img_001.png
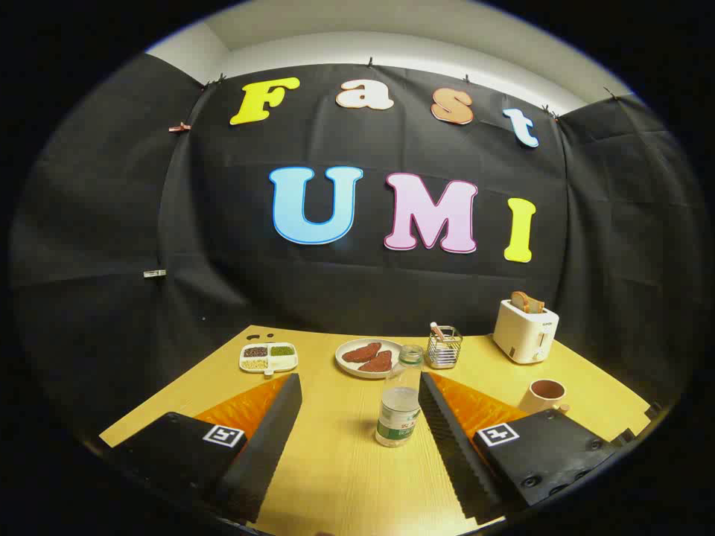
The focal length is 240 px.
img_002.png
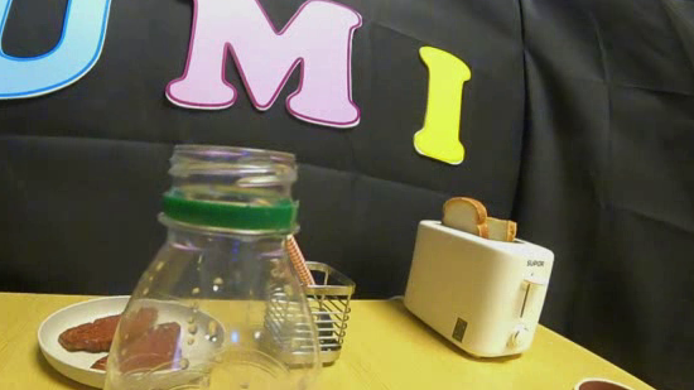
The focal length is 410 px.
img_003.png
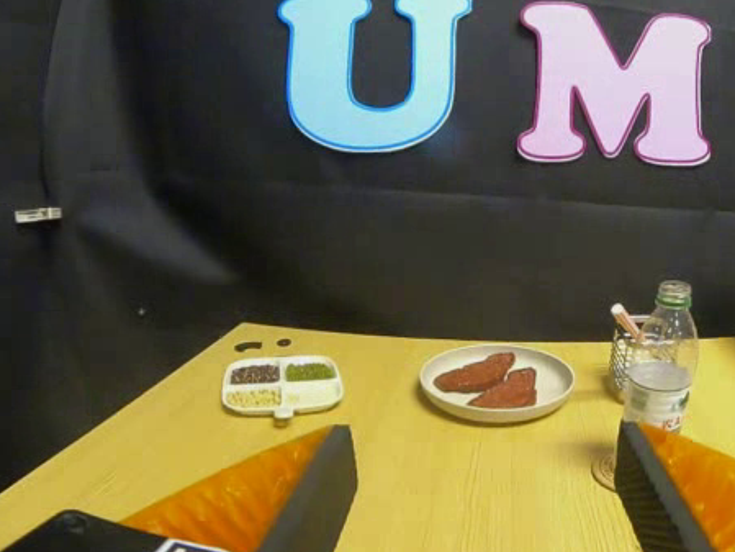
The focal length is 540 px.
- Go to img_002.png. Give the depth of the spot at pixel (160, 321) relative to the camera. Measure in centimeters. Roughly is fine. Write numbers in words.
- eight centimetres
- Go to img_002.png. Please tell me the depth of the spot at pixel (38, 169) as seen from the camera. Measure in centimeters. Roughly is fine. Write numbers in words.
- forty-eight centimetres
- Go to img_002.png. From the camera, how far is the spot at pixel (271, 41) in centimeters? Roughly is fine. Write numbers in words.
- sixty-nine centimetres
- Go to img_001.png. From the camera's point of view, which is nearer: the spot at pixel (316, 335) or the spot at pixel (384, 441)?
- the spot at pixel (384, 441)
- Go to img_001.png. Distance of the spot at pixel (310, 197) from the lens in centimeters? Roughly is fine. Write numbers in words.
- seventy-eight centimetres
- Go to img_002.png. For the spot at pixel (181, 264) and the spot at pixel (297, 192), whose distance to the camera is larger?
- the spot at pixel (297, 192)
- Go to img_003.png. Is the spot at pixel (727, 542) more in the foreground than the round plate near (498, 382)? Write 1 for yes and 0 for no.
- 1
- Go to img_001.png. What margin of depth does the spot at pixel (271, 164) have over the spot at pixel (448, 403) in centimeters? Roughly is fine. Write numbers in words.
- sixty-eight centimetres
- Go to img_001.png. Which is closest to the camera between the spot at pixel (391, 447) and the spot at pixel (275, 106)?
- the spot at pixel (391, 447)
